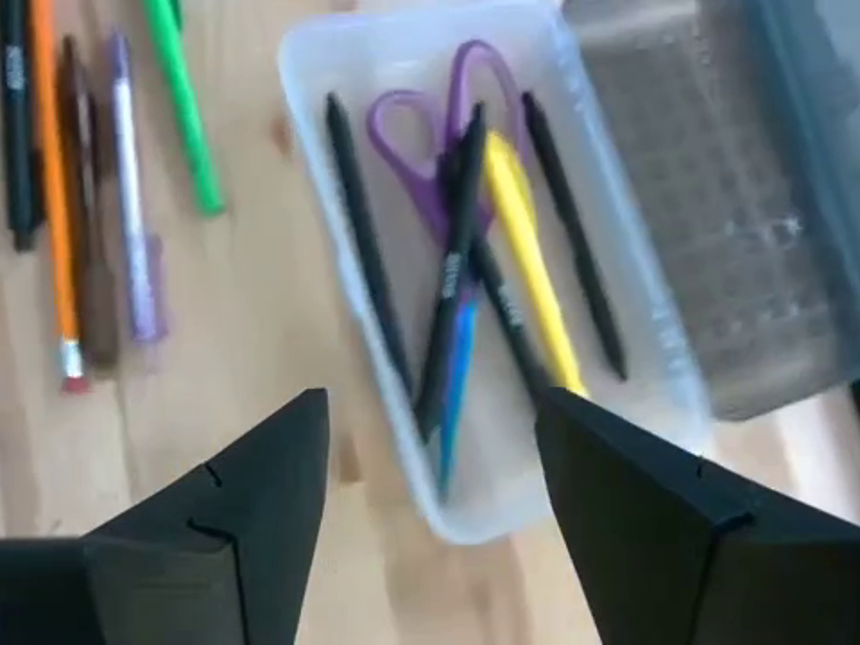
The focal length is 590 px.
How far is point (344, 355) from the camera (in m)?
0.25
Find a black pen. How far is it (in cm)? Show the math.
Position in the image: (534, 117)
Edge pixels: (525, 92), (623, 378)
Span in pixels = √((623 − 525)² + (378 − 92)²) = 302 px
Actual span ≈ 14.4 cm
Depth = focal length × actual span ÷ span in pixels = 590 × 14.4 ÷ 302 = 28.1 cm
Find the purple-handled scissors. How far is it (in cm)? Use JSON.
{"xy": [416, 171], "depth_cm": 25.9}
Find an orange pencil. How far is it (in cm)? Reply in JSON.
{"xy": [42, 68], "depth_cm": 22.9}
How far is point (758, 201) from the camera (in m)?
0.30
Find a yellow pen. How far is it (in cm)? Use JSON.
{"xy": [507, 181], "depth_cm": 25.8}
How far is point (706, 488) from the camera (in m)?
0.07
